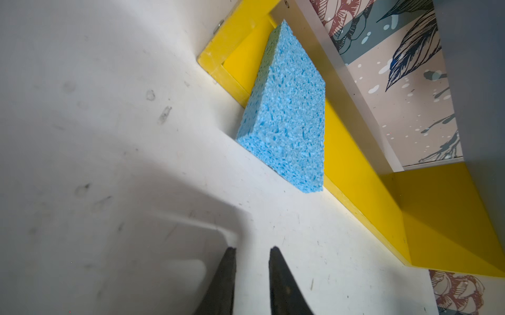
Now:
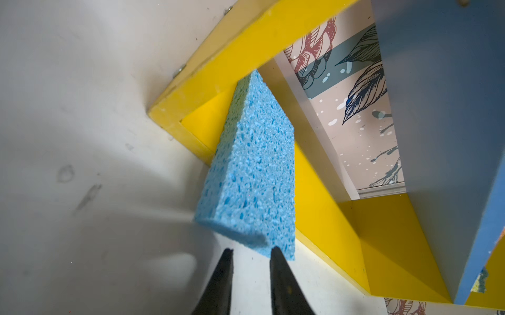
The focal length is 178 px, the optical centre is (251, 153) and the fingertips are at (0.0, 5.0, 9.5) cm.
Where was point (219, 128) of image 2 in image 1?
[253, 75]
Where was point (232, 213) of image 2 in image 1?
[266, 133]
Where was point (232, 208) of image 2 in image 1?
[266, 130]
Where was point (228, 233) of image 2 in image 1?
[263, 148]
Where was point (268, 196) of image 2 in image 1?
[297, 132]
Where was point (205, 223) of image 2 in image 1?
[244, 139]
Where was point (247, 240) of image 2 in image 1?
[279, 160]
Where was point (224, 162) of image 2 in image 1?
[258, 97]
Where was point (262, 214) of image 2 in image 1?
[292, 144]
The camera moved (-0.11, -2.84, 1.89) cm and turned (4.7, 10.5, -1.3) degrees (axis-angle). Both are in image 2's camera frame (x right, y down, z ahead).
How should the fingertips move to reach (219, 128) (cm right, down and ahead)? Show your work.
Same point in image 1: (253, 75)
Lens distortion: small, but non-square pixels can throw off triangulation
Estimated depth ≈ 11.5 cm
Right of the camera = (x - centre x) × depth / focal length = (219 - 251) × 11.5 / 178 = -2.1 cm
Down from the camera = (y - centre y) × depth / focal length = (128 - 153) × 11.5 / 178 = -1.6 cm
Offset = (right, down, depth) - fingertips = (-2.1, -1.6, 11.5) - (0.0, 5.0, 9.5) = (-2.1, -6.6, 2.0) cm
Would the fingertips close on that exact spot? no
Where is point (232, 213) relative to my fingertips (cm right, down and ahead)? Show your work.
Same point in image 1: (266, 133)
Lens distortion: small
With the camera's turn undone = (266, 133) rotated by (-4.7, -10.5, 1.3) degrees = (234, 148)
Parallax in y = 148 - 213 = -65 px
Pixels from centre = 148 - 153 = -5 px
Depth = (focal length × move down - pixels from centre × move ahead) / parallax = (178 × (-2.84) - (-5) × 1.89) / (-65) = (-505.52 - (-9.45)) / (-65) = -496.07 / (-65) = 7.6 cm
Right of the camera ≈ -0.8 cm
Down from the camera ≈ 2.4 cm
Offset = (right, down, depth) - fingertips = (-0.8, 2.4, 7.6) - (0.0, 5.0, 9.5) = (-0.8, -2.6, -1.9) cm
Would the fingertips close on that exact spot? no
